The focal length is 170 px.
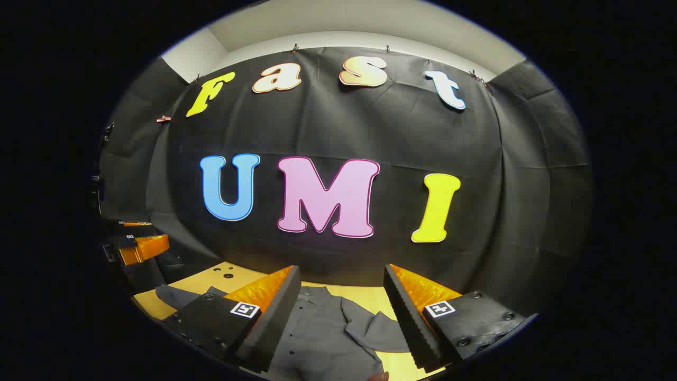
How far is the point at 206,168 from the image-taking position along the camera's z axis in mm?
543

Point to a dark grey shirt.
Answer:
(322, 330)

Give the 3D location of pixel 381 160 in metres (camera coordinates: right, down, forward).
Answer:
(0.142, -0.135, 0.552)

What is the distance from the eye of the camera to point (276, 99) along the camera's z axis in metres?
0.543

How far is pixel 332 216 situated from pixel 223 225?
488 mm

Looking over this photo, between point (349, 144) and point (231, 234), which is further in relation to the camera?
point (231, 234)

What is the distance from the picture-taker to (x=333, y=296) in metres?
0.575

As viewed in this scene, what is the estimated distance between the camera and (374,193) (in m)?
0.565

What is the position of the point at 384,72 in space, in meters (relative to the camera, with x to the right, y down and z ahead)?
(0.185, -0.578, 0.510)

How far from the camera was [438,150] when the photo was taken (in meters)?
0.536

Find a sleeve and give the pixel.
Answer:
(381, 328)

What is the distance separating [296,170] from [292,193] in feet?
0.302

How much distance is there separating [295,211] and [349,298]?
0.455m

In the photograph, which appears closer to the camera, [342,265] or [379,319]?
[379,319]

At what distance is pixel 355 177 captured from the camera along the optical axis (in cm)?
55.9

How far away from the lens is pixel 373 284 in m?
0.658

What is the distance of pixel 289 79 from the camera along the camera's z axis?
1.760 ft

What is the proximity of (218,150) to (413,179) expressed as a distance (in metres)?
0.779
